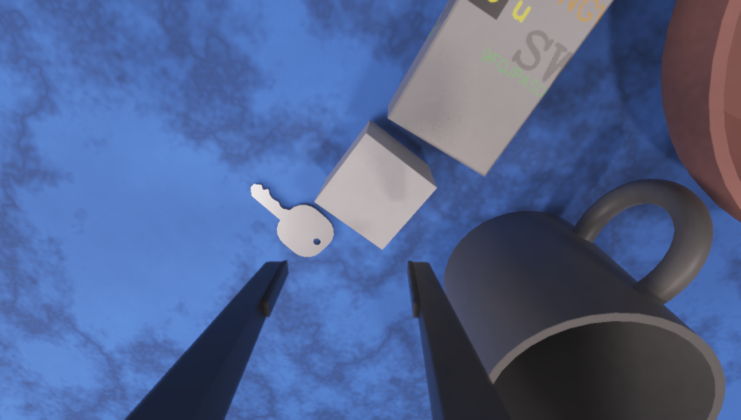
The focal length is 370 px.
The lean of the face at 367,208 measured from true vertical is 90 degrees.
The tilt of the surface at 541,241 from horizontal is 90 degrees.
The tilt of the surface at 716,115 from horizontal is 0 degrees.
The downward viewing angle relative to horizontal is 68 degrees.
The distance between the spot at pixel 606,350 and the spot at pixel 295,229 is 163 mm.
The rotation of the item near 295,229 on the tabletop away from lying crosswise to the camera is 44 degrees.
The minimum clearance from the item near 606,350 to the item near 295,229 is 63 mm.
